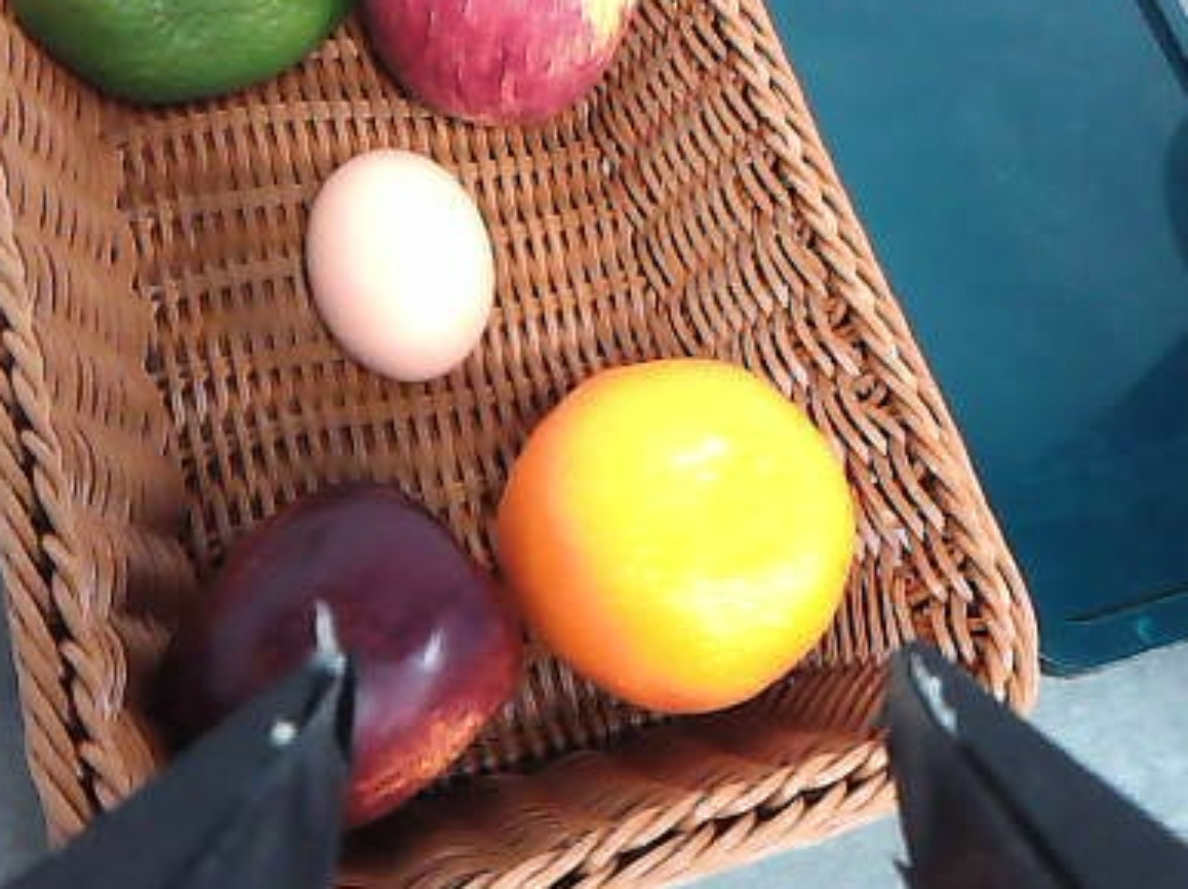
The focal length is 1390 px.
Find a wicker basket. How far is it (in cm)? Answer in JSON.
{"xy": [161, 386], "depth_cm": 33.1}
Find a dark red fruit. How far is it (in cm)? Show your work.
Position in the image: (423, 619)
Edges: (222, 567), (475, 732)
Size in pixels = sqrt((475 - 222)**2 + (732 - 567)**2) = 302 px
True size ~ 5.8 cm
Depth = focal length * true size / size in pixels = 1390 * 5.8 / 302 = 26.7 cm
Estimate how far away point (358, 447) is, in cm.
33.8
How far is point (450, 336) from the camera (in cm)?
32.3
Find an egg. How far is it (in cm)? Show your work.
Position in the image: (395, 241)
Edges: (400, 152), (400, 379)
Size in pixels = 379 - 152 = 227 px
True size ~ 5.4 cm
Depth = focal length * true size / size in pixels = 1390 * 5.4 / 227 = 33.1 cm
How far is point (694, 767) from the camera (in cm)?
28.9
